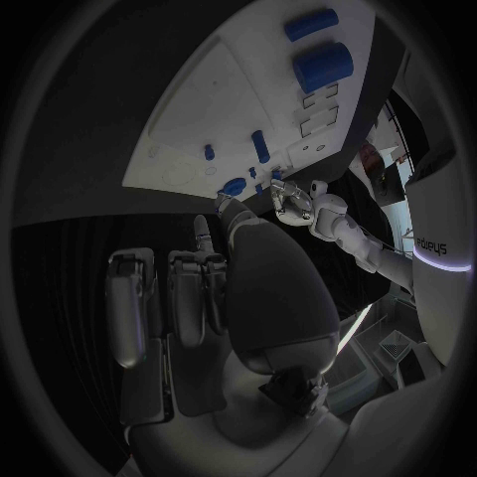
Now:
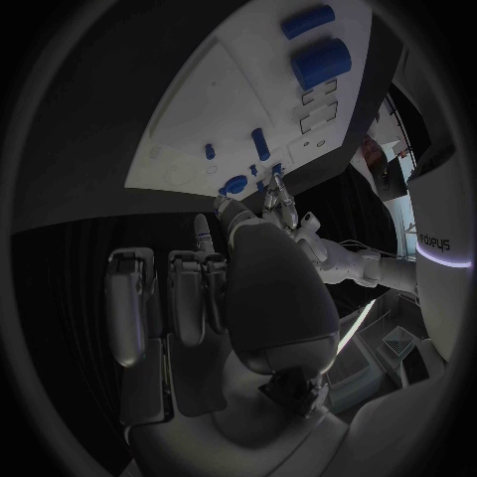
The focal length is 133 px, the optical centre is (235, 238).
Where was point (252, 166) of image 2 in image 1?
[251, 168]
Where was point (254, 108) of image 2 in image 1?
[255, 110]
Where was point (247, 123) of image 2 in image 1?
[248, 125]
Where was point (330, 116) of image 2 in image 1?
[330, 121]
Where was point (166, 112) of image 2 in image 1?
[166, 111]
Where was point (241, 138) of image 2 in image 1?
[241, 140]
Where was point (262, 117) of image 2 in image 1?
[263, 119]
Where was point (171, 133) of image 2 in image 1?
[170, 132]
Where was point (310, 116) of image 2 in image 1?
[310, 120]
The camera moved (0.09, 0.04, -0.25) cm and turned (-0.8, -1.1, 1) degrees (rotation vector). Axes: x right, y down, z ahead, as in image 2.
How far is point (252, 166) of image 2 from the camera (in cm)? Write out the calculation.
In image 1: (251, 168)
Lens distortion: too large to triangulate
Estimated depth ≈ 28.5 cm
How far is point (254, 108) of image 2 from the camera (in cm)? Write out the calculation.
In image 1: (255, 110)
Lens distortion: too large to triangulate
Estimated depth ≈ 13.2 cm
